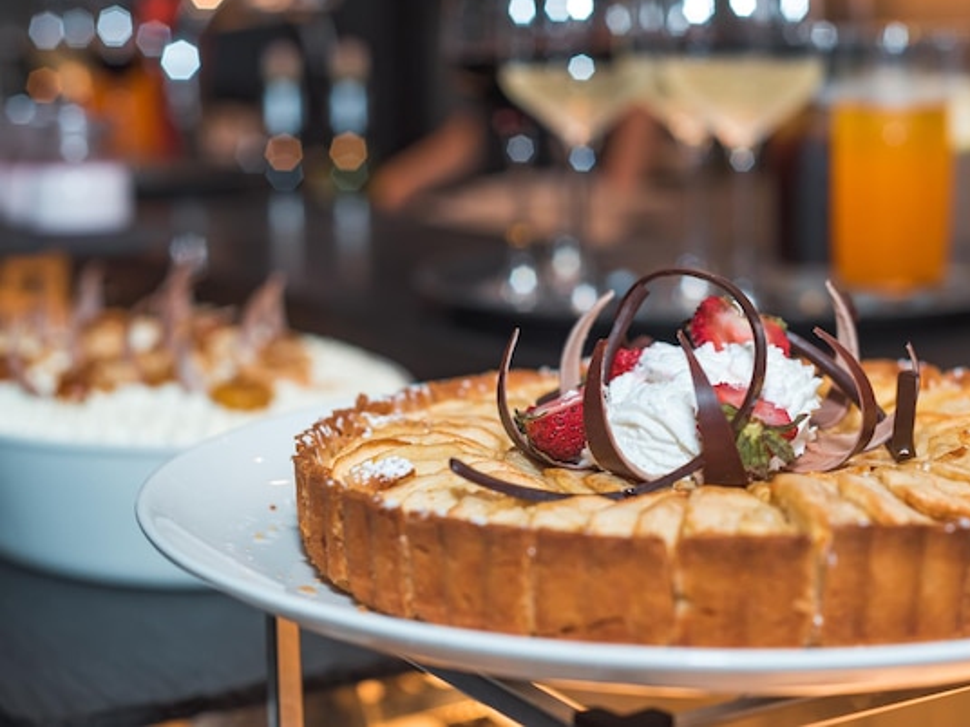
**What gripper opening do I need for the glass of orange juice at (891, 158)?**
My estimate is 69 millimetres.

**Along the viewing direction, how far away is the red strawberry at (732, 326)?**
727 millimetres.

**longest dimension the glass of orange juice at (891, 158)**
It measures roughly 156 millimetres.

